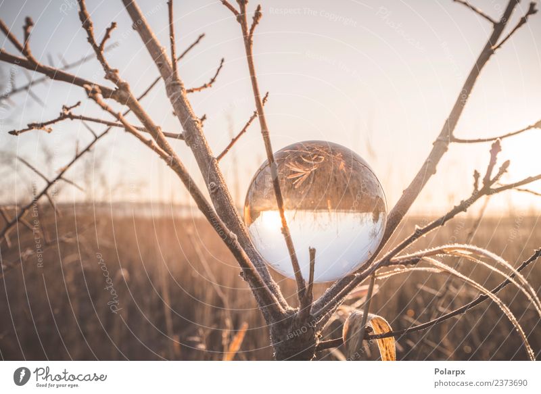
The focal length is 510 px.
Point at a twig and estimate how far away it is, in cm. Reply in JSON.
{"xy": [82, 117], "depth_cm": 27.2}
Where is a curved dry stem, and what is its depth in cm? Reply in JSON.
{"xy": [491, 296], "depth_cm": 28.9}
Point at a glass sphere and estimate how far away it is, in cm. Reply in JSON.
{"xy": [317, 209], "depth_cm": 29.3}
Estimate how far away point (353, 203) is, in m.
0.29
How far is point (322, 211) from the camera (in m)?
0.29
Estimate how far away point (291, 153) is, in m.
0.30
